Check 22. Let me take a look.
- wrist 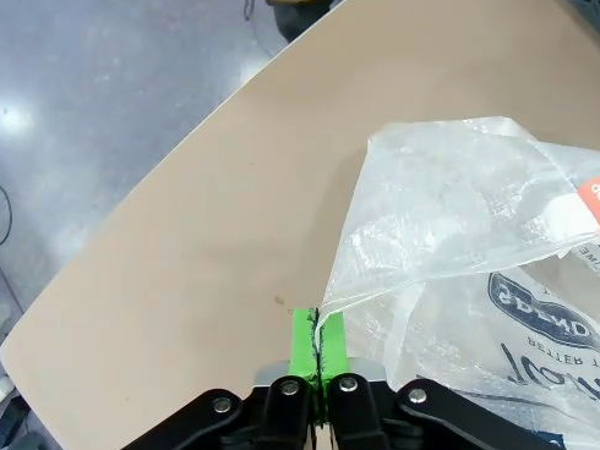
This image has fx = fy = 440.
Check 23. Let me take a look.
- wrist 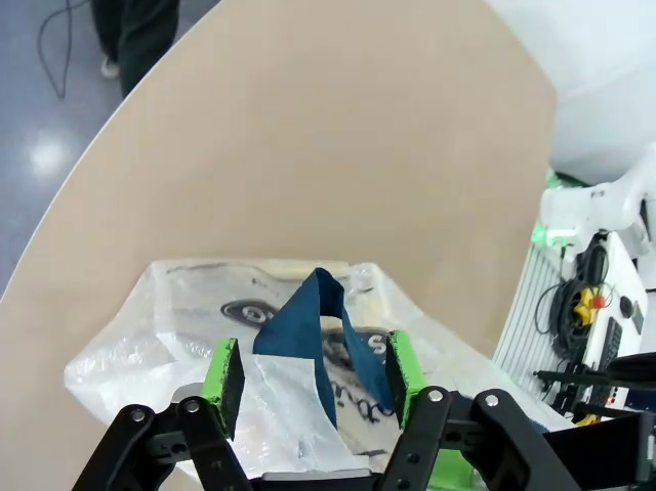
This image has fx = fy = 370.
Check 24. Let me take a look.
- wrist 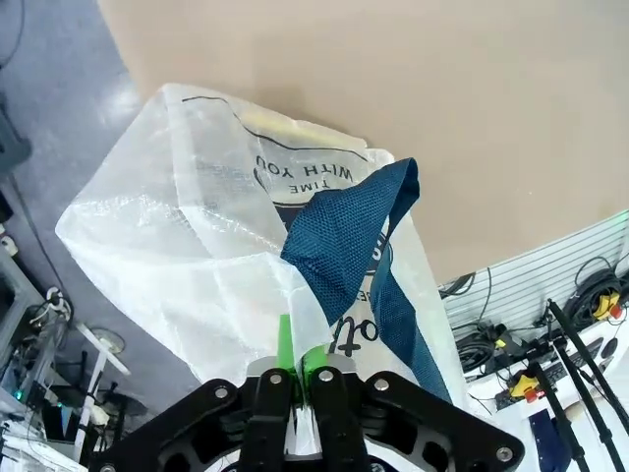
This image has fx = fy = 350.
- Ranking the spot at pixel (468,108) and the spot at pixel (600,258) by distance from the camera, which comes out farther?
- the spot at pixel (600,258)
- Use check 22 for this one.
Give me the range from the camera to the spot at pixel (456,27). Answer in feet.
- 1.2 feet
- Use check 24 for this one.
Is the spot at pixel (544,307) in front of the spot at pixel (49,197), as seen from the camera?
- yes
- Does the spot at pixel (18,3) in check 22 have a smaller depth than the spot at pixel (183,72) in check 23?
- no
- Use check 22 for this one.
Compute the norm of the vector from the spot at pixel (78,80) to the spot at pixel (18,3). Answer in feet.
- 2.1 feet
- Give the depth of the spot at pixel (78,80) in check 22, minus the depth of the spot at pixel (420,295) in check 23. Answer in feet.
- 3.3 feet
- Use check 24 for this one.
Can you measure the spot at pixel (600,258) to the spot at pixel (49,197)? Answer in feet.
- 7.3 feet
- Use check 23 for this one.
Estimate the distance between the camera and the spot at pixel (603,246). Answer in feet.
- 3.4 feet
